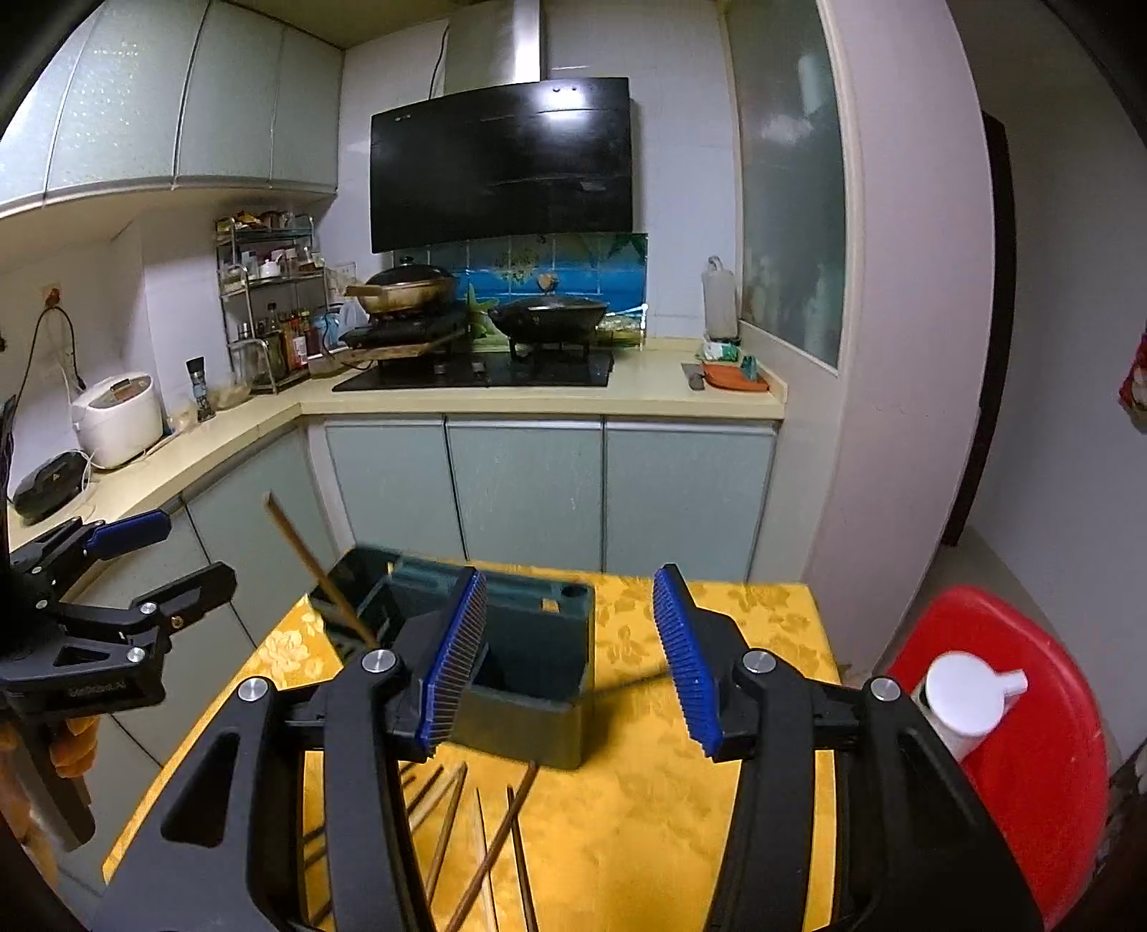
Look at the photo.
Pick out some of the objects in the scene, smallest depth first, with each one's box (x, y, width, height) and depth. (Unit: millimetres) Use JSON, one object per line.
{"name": "dark green plastic basket", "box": [310, 547, 284, 222], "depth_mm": 312}
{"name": "metal spice rack", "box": [215, 214, 116, 180], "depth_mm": 936}
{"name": "orange cutting board", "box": [703, 362, 68, 30], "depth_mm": 964}
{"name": "black wok", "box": [488, 295, 119, 49], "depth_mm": 1001}
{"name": "brown cooking pot", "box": [344, 258, 113, 57], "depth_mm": 1052}
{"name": "black gas stove", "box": [333, 345, 280, 46], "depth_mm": 1148}

